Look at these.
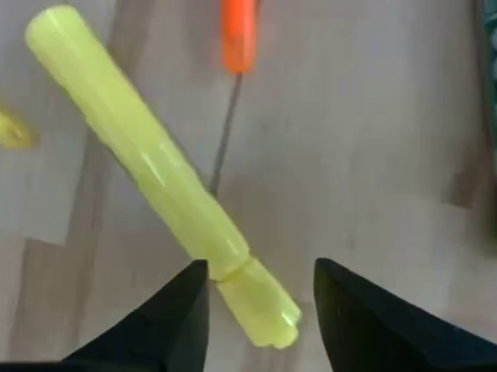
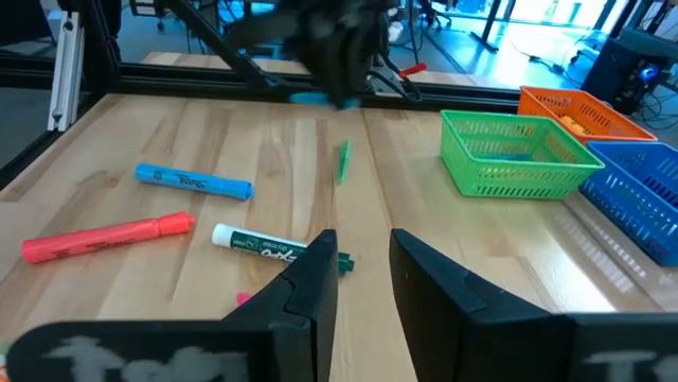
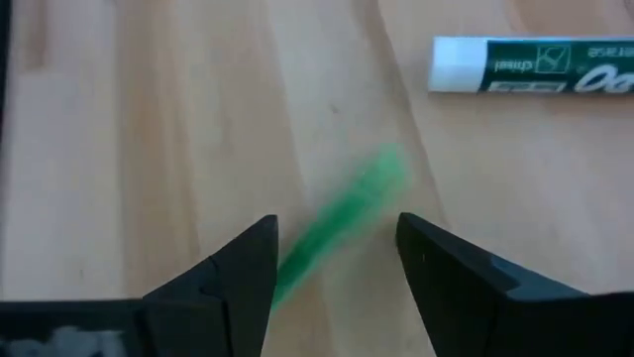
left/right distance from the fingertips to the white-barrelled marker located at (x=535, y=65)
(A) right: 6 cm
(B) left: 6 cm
(A) right: 6 cm
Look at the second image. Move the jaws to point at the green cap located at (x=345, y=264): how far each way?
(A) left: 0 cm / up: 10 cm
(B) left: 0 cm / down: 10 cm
(B) left: 0 cm / down: 10 cm
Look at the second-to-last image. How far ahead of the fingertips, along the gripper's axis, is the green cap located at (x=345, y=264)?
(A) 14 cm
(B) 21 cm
(A) 14 cm
